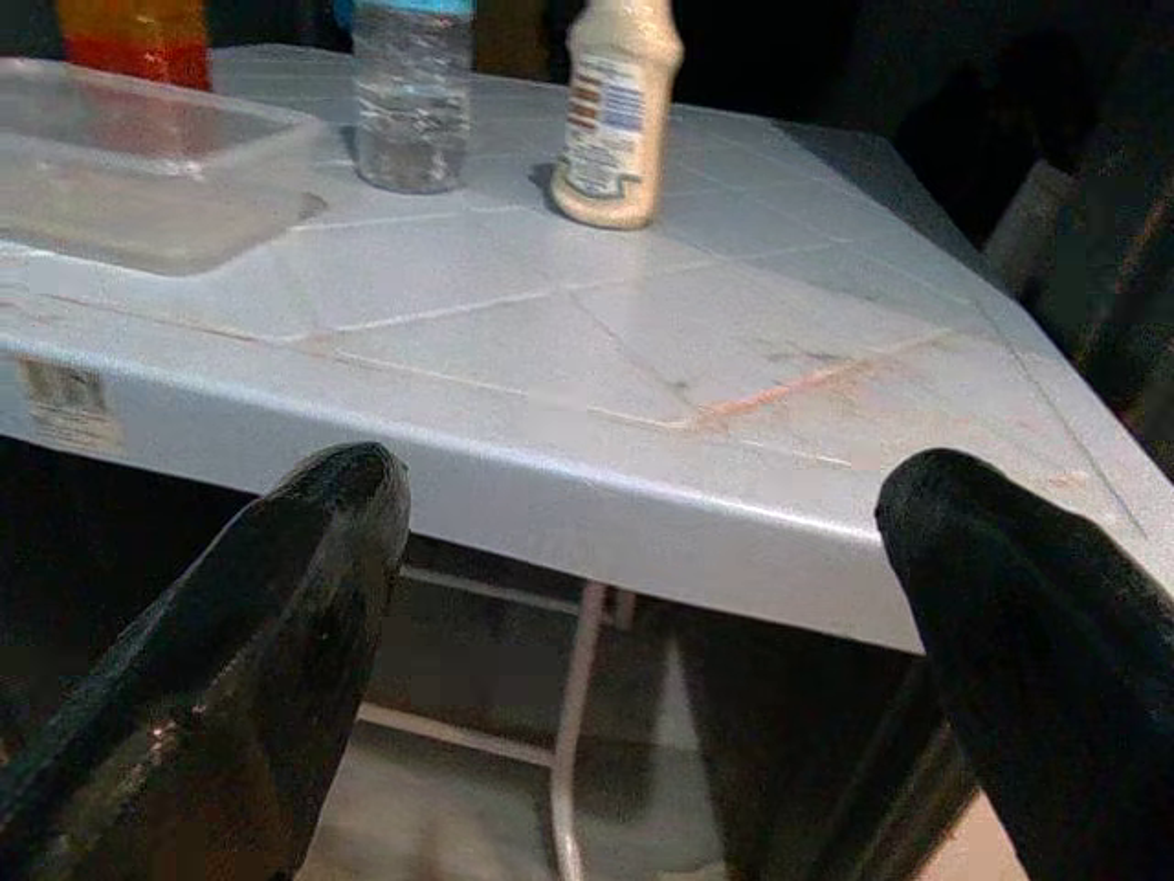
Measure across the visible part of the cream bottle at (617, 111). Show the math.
True size ≈ 5.2 cm
Edges: (567, 105), (667, 118)
Size in pixels = sqrt((667 - 567)^2 + (118 - 105)^2) = 101 px
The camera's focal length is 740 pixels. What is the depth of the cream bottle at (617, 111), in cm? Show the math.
Distance = focal length * true size / size in pixels = 740 * 5.2 / 101 = 38.1 cm
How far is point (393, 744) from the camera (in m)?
0.88
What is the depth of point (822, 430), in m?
0.24
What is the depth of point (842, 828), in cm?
55.3
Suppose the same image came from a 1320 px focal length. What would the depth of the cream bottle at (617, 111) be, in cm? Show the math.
Distance = focal length * true size / size in pixels = 1320 * 5.2 / 101 = 68.0 cm
